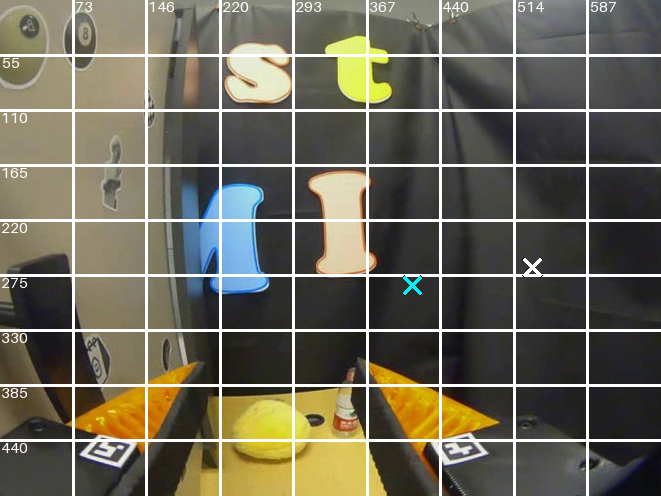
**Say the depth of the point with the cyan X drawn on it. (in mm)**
887 millimetres

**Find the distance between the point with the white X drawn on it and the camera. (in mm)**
662 millimetres

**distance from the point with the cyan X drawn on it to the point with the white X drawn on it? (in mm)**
342 millimetres

